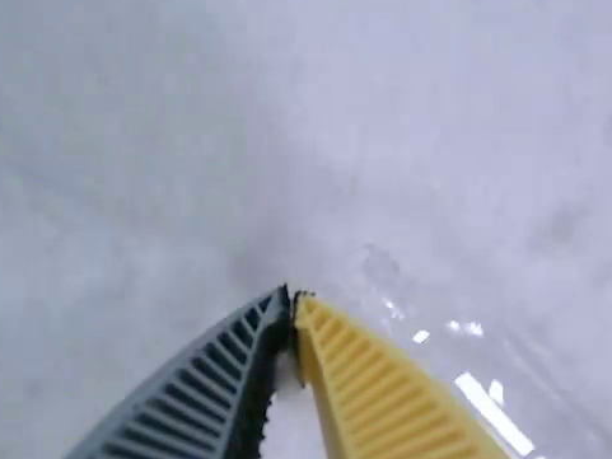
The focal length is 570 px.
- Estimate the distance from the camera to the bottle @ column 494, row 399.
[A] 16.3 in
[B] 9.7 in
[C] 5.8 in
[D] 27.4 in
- [C]
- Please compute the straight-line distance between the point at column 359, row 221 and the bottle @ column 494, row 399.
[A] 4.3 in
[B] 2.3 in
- [B]
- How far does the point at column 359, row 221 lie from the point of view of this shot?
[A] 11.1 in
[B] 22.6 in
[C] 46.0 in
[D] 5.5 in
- [D]
